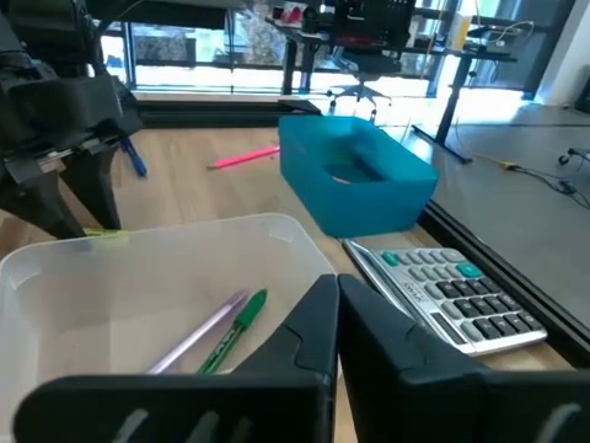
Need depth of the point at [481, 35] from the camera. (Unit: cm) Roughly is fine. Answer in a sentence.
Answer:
The depth of the point at [481, 35] is 255 cm.
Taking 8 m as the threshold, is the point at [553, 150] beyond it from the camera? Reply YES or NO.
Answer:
NO
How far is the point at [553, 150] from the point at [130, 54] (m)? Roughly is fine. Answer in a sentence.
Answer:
From the point at [553, 150] to the point at [130, 54] it is 3.58 m.
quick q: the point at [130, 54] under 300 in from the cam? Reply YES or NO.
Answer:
YES
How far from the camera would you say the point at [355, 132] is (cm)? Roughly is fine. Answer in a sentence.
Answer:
The z-distance from the camera to the point at [355, 132] is 55 cm.
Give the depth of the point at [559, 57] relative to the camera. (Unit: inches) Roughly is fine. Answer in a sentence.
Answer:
From where the picture was taken, the point at [559, 57] is about 167 in away.
